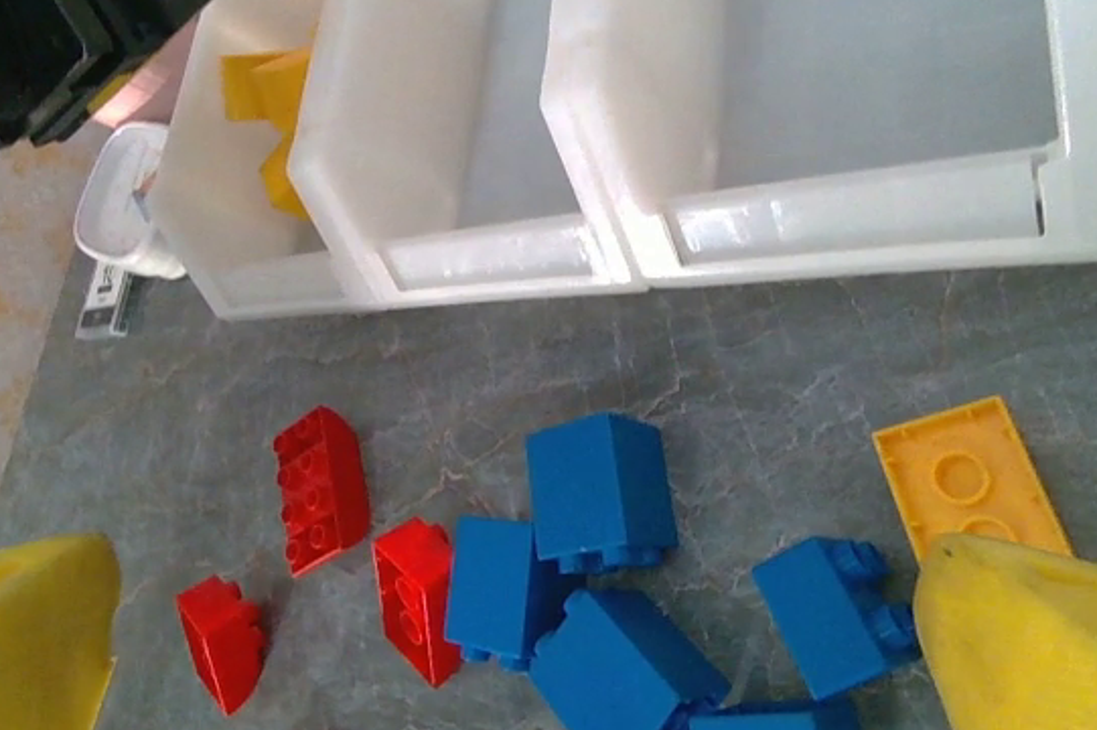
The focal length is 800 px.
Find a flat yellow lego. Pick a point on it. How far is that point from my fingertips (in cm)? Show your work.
Where the fingertips would meet: pixel (520, 573), depth ≈ 9.3 cm
Flat yellow lego: pixel (972, 485), depth ≈ 19.2 cm
Ahead = object depth - fingertip depth = 19.2 - 9.3 = 9.9 cm
Right of the fingertips ≈ 11.1 cm
Down from the fingertips ≈ 1.6 cm
Straight-line distance = √(ahead² + right² + down²) = √(9.9² + 11.1² + 1.6²) = 15.0 cm
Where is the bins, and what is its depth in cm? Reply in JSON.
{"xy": [611, 100], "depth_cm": 21.9}
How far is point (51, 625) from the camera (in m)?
0.080
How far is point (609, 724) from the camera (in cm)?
20.8
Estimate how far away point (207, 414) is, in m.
0.431
